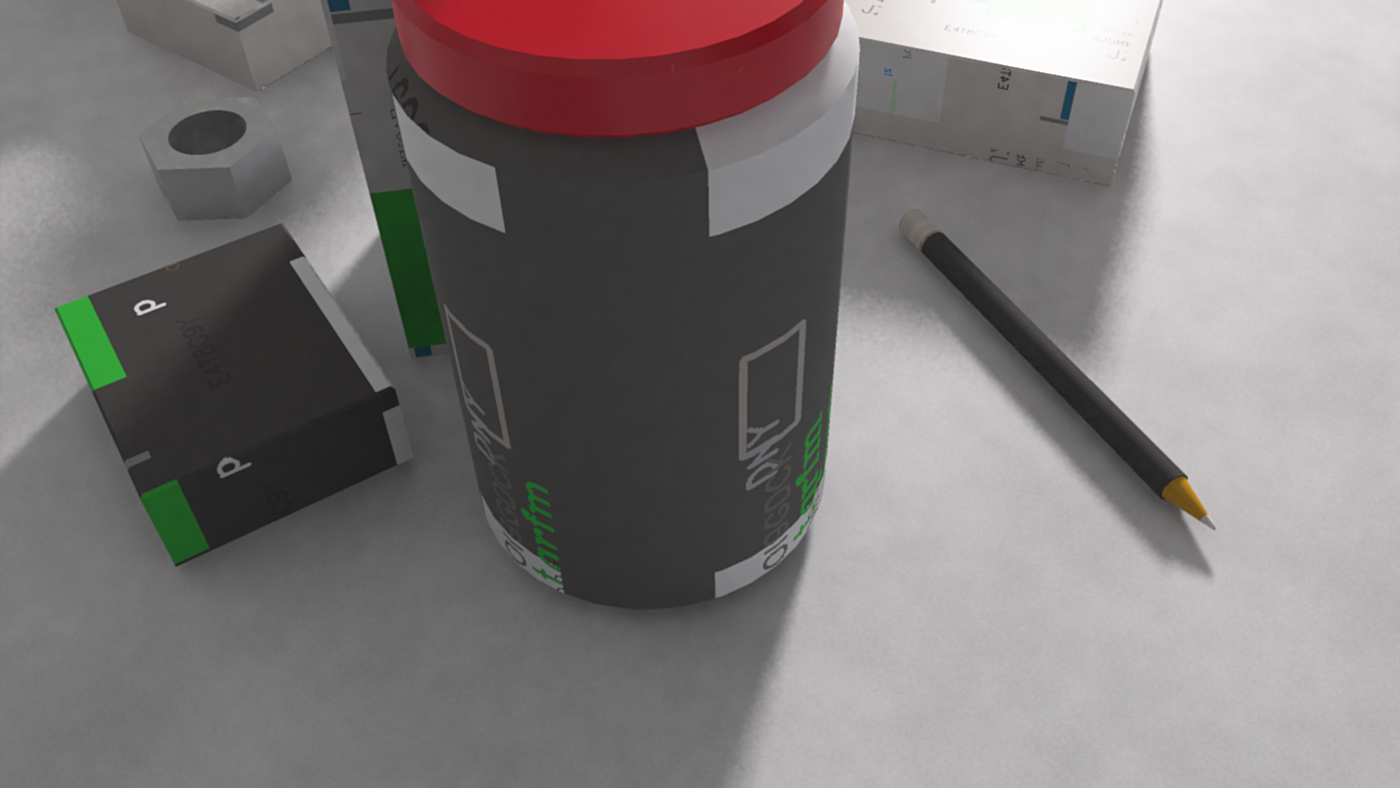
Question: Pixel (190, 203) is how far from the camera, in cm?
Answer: 41.5

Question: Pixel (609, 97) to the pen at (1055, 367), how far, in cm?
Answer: 19.0

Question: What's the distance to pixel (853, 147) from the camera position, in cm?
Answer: 44.0

